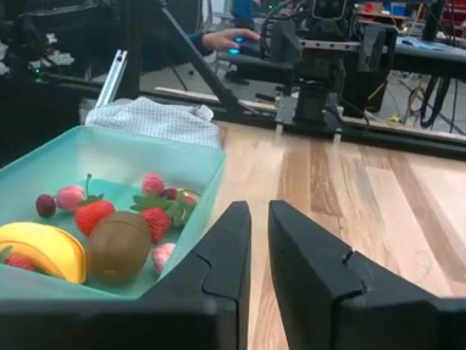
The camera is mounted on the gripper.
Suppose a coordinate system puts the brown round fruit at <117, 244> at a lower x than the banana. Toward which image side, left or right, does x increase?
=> left
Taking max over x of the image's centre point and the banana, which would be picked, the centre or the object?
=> the centre
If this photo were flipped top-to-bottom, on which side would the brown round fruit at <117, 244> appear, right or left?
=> left
